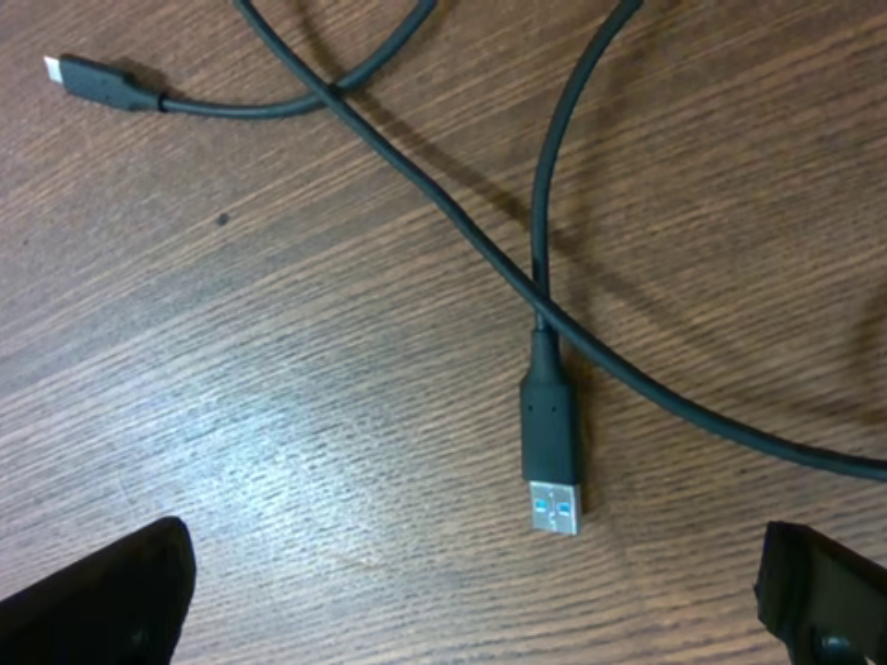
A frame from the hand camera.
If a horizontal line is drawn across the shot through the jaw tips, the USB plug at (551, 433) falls above it.
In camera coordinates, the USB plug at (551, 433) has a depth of 5.6 inches.
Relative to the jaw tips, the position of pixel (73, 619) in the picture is lower.
